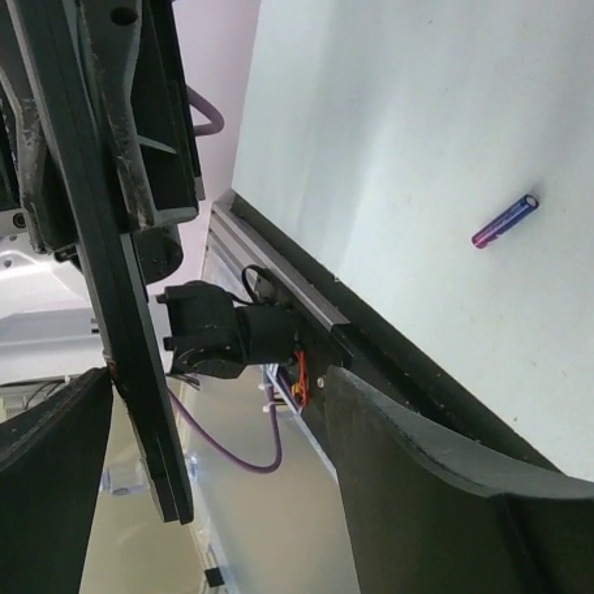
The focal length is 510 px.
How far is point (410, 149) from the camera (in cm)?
38.0
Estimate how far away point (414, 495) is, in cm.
7.9
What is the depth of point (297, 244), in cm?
56.2
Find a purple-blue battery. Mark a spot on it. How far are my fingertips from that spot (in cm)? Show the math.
Where the fingertips would meet: pixel (217, 373), depth: about 14.9 cm
Purple-blue battery: pixel (507, 220), depth: about 29.5 cm
Ahead = object depth - fingertip depth = 29.5 - 14.9 = 14.6 cm
Right of the fingertips: about 16.8 cm
Down from the fingertips: about -7.2 cm
Total distance = sqrt(ahead^2 + right^2 + down^2) = sqrt(14.6^2 + 16.8^2 + (-7.2)^2) = 23.4 cm
